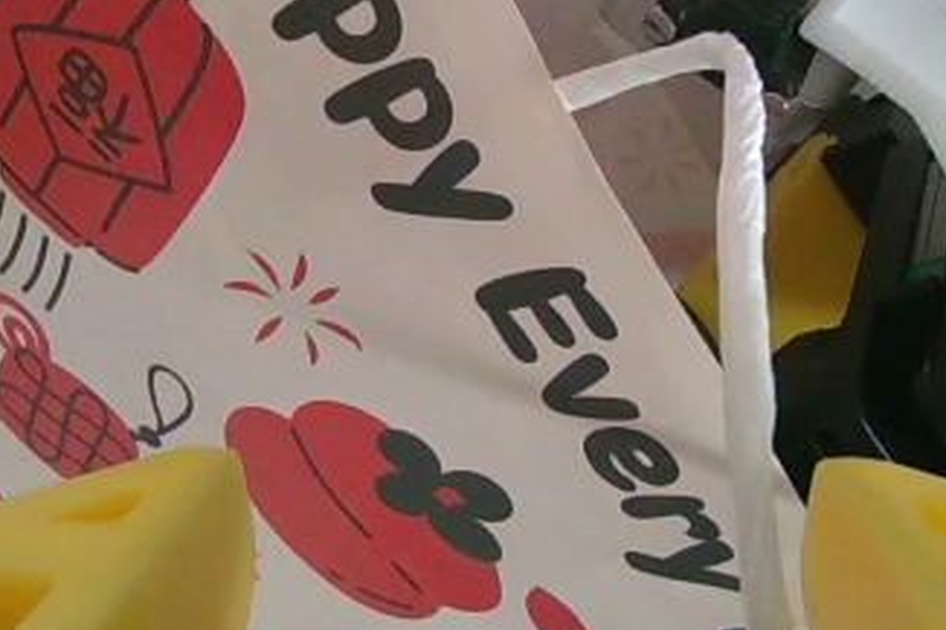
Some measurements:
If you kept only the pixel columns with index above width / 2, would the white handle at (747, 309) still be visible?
yes

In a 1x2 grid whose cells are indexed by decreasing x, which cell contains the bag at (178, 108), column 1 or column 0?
column 1

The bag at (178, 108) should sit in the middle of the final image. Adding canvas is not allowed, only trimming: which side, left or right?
right

